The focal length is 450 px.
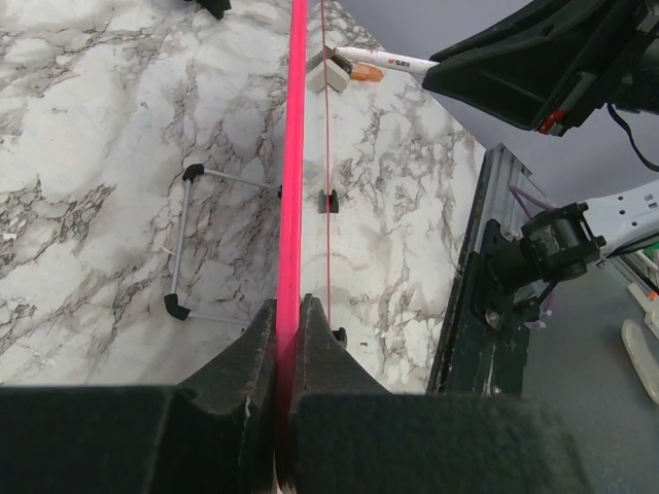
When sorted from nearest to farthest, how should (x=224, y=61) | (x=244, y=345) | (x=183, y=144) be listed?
(x=244, y=345) < (x=183, y=144) < (x=224, y=61)

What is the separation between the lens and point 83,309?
32.4 cm

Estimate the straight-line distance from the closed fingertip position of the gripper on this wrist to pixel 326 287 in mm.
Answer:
321

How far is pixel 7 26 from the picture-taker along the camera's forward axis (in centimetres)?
38.4

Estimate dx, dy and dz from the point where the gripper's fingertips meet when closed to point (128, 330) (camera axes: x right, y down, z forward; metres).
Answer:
(-0.143, 0.044, 0.188)

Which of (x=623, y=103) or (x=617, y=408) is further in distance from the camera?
(x=617, y=408)

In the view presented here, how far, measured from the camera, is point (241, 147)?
1.584 feet

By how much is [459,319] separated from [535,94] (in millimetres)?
333

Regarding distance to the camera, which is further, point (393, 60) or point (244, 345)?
point (393, 60)

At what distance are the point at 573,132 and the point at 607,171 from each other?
0.101m

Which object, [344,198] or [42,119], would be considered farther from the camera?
[344,198]

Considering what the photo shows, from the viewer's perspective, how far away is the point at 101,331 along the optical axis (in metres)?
0.325

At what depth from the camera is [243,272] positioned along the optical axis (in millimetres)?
418

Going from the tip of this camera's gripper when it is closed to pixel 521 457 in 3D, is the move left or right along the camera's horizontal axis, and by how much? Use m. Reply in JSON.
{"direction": "right", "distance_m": 0.026}

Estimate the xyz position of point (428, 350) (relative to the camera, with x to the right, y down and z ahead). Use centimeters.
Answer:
(11.5, 12.0, 52.0)

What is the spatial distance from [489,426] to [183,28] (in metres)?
0.577

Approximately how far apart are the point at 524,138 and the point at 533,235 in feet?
1.082

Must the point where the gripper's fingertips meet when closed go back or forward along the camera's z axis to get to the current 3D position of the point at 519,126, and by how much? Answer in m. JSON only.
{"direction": "forward", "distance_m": 0.162}

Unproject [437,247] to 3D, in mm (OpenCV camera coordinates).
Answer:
(146, 1, 613)

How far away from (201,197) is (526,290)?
19.57 inches

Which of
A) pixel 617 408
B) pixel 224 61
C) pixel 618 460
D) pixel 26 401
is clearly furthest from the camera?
pixel 617 408

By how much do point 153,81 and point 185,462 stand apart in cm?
48.7

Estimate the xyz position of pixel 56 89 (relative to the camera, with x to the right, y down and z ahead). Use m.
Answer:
(-0.243, -0.141, 0.385)

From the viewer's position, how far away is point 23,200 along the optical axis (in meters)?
0.332

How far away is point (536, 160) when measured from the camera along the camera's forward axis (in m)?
0.853

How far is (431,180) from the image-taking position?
677mm

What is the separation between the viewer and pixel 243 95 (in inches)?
20.50
